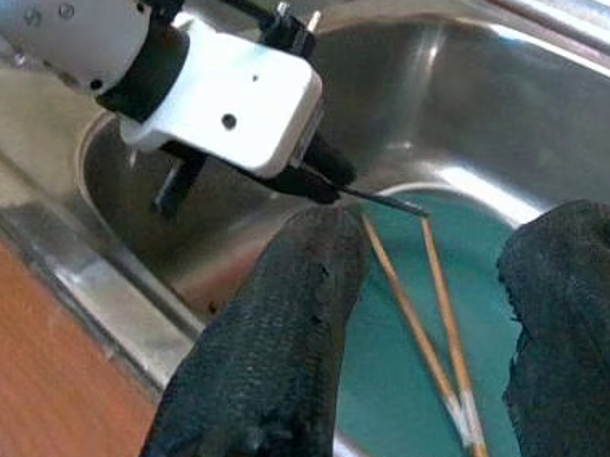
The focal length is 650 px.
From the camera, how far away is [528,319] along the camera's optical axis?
0.287 feet

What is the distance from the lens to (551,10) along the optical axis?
19.90 inches

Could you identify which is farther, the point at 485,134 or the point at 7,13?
the point at 485,134

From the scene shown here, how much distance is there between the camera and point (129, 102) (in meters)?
0.276

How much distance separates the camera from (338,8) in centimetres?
48.4

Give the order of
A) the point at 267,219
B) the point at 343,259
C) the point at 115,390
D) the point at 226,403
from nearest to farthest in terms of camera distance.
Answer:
1. the point at 226,403
2. the point at 343,259
3. the point at 115,390
4. the point at 267,219

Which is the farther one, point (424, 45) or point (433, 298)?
point (424, 45)

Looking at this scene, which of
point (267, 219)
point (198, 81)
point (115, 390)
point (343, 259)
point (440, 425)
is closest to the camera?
point (343, 259)

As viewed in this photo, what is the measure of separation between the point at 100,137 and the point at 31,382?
0.148 meters

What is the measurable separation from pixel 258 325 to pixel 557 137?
47.0cm

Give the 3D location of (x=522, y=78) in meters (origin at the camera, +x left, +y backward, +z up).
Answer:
(-0.173, -0.489, 0.119)

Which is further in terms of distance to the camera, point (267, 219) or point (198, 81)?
point (267, 219)

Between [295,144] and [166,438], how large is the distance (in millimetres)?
194

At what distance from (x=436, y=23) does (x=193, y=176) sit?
0.275 meters

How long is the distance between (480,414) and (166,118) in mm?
227

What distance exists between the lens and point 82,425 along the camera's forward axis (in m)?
0.218

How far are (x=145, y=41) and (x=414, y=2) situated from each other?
309mm

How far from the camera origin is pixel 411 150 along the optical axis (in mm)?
546

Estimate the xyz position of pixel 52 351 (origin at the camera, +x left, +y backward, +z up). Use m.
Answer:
(0.086, -0.239, -0.041)

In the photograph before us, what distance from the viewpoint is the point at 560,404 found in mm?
75

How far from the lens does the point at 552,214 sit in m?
0.093

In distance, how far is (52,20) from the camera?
248 millimetres

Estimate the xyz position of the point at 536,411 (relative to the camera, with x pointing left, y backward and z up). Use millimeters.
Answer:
(-29, -81, -23)
